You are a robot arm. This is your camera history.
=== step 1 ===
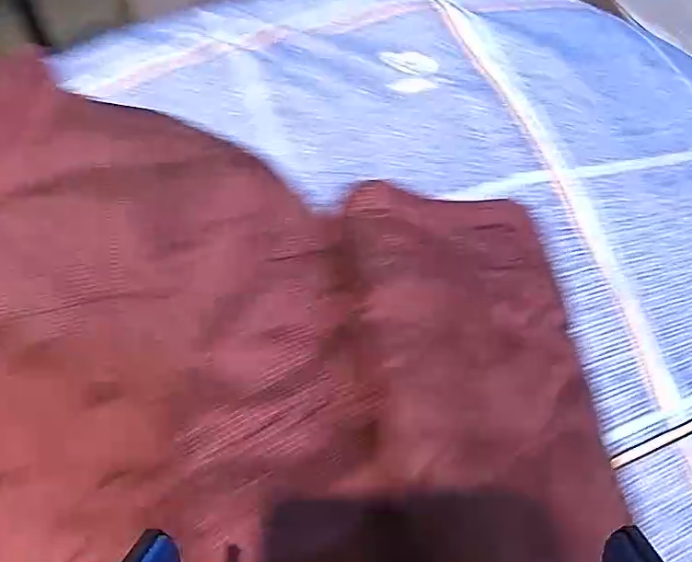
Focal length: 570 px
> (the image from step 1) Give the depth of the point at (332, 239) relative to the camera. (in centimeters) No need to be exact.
26 cm
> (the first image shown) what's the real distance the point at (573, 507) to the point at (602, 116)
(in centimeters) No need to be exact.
22 cm
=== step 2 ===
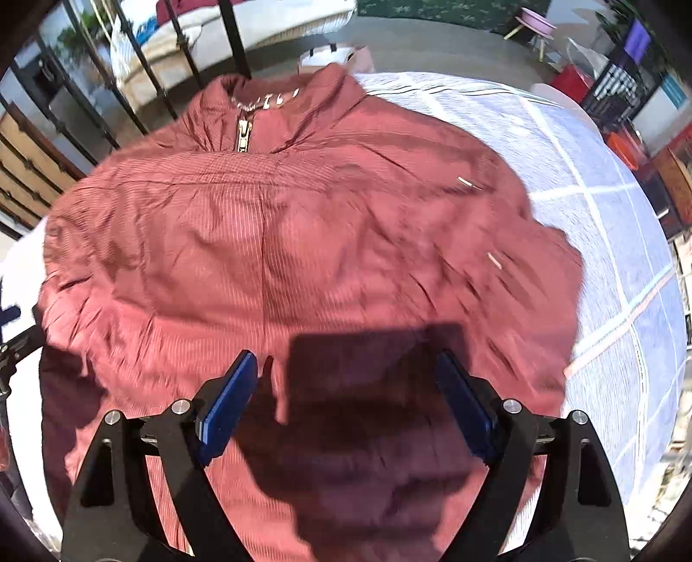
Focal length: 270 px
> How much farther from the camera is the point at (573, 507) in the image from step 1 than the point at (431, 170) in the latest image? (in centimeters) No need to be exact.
3 cm
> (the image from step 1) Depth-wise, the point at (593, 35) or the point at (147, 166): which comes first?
the point at (147, 166)
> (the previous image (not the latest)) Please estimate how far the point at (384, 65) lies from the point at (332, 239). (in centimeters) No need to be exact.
12 cm
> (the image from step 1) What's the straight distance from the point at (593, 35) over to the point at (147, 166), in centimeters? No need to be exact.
29 cm
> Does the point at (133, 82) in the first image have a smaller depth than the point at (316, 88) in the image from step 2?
nope
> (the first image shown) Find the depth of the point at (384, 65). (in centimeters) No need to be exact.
31 cm
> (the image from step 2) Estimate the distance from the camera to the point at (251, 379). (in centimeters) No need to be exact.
10 cm
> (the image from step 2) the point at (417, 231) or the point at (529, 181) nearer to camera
the point at (417, 231)
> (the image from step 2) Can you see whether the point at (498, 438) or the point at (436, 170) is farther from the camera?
the point at (436, 170)
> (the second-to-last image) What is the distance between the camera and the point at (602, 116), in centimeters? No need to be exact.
29 cm
